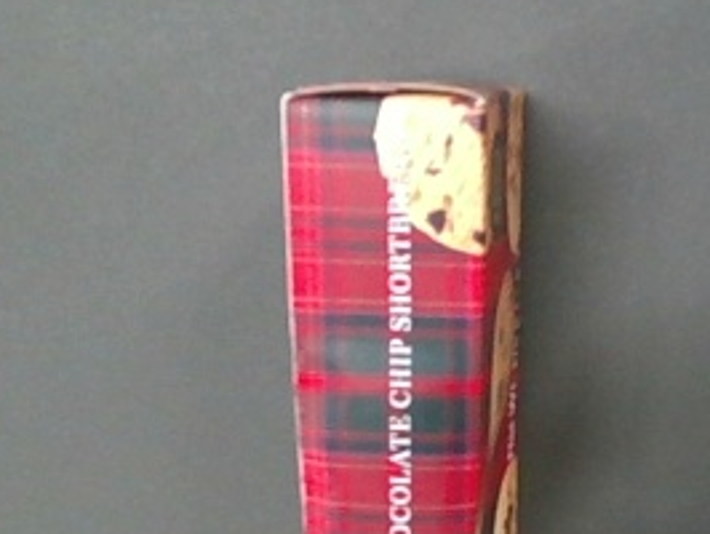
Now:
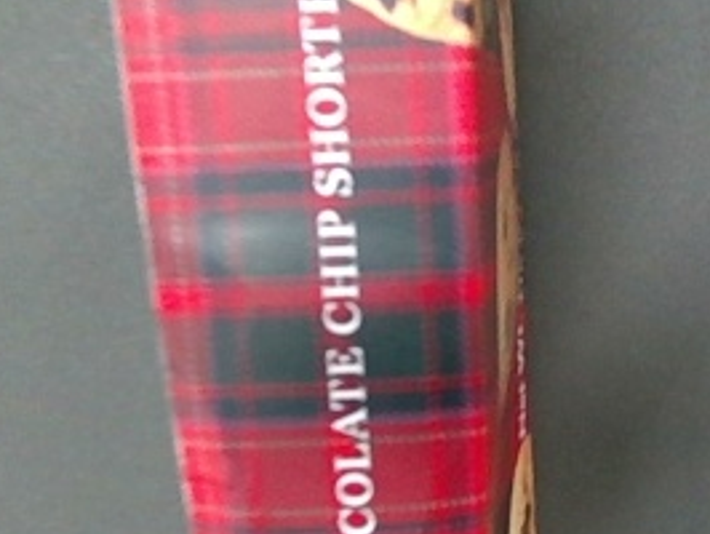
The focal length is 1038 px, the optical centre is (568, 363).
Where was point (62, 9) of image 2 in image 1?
[219, 145]
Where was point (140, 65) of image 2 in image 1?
[298, 253]
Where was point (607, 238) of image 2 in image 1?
[580, 321]
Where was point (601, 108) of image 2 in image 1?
[581, 232]
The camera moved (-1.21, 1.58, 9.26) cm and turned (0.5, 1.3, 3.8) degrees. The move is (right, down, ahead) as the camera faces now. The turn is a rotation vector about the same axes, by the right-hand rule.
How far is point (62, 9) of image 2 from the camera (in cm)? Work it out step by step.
Same point in image 1: (219, 145)
Lens distortion: small
With the camera's turn undone = (219, 145) rotated by (-0.5, -1.3, -3.8) degrees = (180, 177)
Disparity in y = 177 - 9 = 168 px
Pixels from centre = 177 - 363 = -186 px
Depth = (focal length * move down - pixels from centre * move ahead) / disparity = (1038 * 1.58 - (-186) * 9.26) / 168 = (1640.04 - (-1722.36)) / 168 = 3362.4 / 168 = 20.0 cm
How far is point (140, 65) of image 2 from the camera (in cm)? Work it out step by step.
Same point in image 1: (298, 253)
Lens distortion: small
With the camera's turn undone = (298, 253) rotated by (-0.5, -1.3, -3.8) degrees = (266, 280)
Disparity in y = 280 - 65 = 215 px
Pixels from centre = 280 - 363 = -83 px
Depth = (focal length * move down - pixels from centre * move ahead) / disparity = (1038 * 1.58 - (-83) * 9.26) / 215 = (1640.04 - (-768.58)) / 215 = 2408.62 / 215 = 11.2 cm
